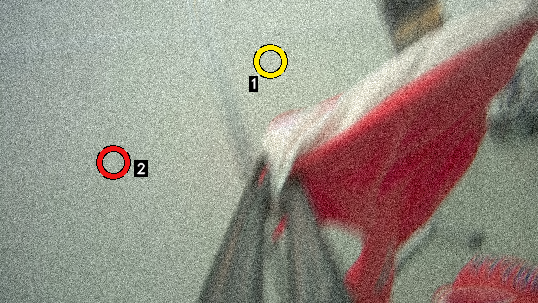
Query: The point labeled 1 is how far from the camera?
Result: Roughly 76.1 cm from the viewpoint.
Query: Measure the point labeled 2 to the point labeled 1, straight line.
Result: Somewhere around 59.2 cm.
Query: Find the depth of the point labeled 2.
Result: Maybe 51.0 cm.
